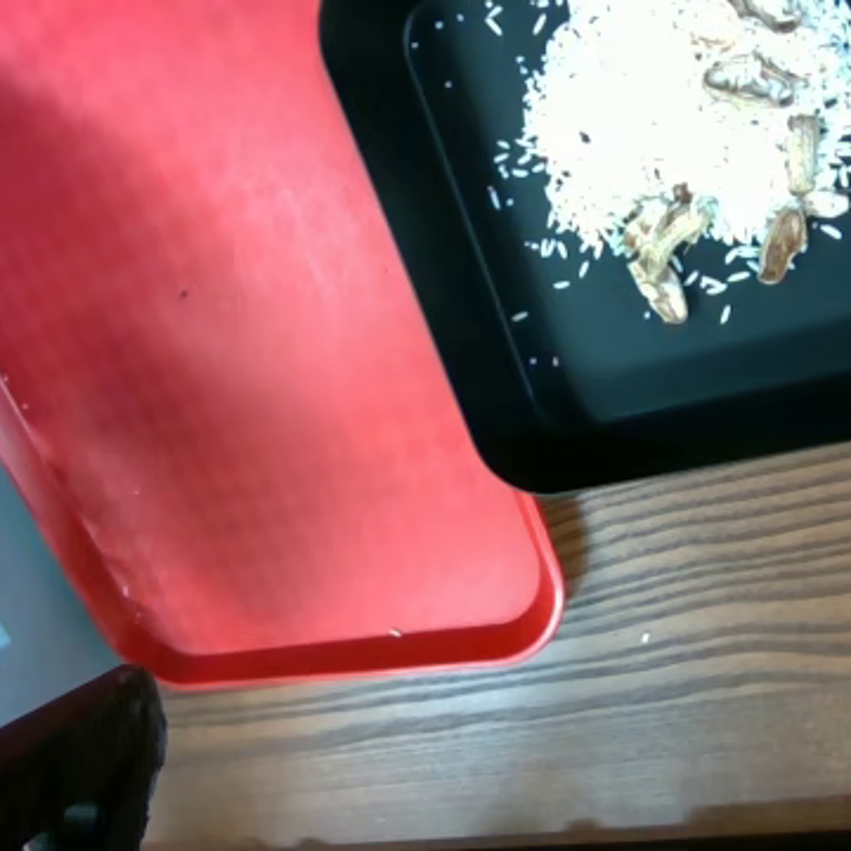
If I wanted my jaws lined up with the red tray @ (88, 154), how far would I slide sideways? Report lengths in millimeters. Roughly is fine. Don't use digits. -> left: one hundred ninety-six millimetres
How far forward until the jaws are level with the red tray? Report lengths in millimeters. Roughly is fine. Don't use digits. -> two hundred eighty-one millimetres
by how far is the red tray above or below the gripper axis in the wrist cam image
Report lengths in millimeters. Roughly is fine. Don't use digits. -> up: forty millimetres
